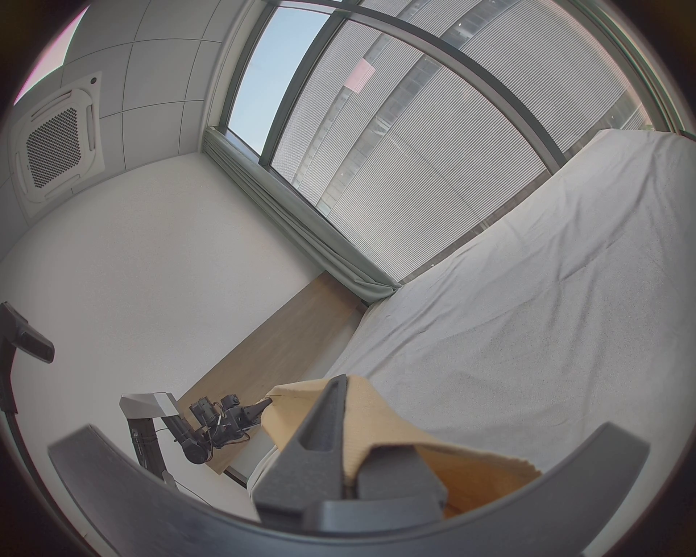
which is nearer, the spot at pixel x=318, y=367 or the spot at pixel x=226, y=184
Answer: The spot at pixel x=318, y=367
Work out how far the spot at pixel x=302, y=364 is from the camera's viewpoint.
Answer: Approx. 104.9 centimetres
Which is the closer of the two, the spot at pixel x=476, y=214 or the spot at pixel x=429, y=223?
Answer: The spot at pixel x=476, y=214
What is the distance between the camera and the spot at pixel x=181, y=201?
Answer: Approx. 118.4 centimetres
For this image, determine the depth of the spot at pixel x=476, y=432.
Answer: Approx. 22.9 centimetres
